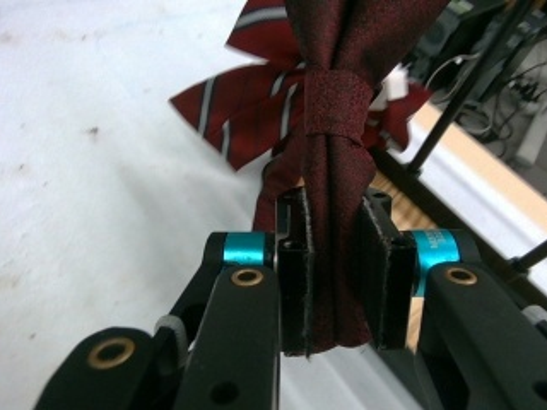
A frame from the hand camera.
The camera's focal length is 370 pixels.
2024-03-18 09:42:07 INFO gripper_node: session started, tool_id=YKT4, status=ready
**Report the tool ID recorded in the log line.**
YKT4

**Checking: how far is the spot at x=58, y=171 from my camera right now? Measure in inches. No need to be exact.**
Roughly 9 inches

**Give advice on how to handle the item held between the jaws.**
Grip the fabric gently but firmly, and keep it from snagging so that it doesn't crease or fray.

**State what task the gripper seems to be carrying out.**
The gripper seems to be picking up or moving a dark red piece of neckwear.

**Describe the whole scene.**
A black gripper with bright blue bands holds a piece of dark red fabric neckwear between its two jaws. Behind it is more dark red fabric with pale stripes, over a whitish surface with a few small marks. On the right are a dark rod, a slatted wood-coloured area, and some cables and dark equipment in the background.

